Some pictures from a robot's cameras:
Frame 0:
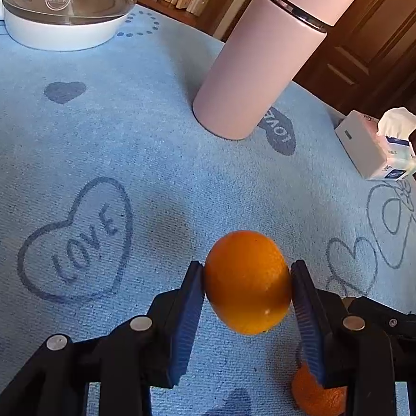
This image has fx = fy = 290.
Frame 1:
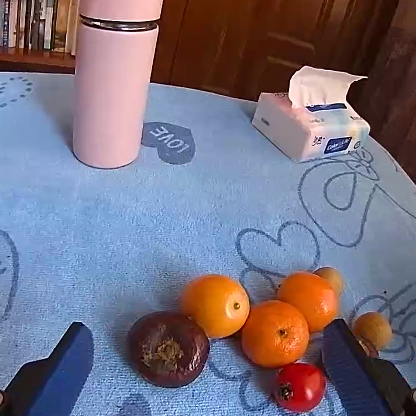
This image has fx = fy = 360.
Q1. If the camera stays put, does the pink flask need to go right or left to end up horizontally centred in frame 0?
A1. left

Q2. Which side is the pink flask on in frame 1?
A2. left

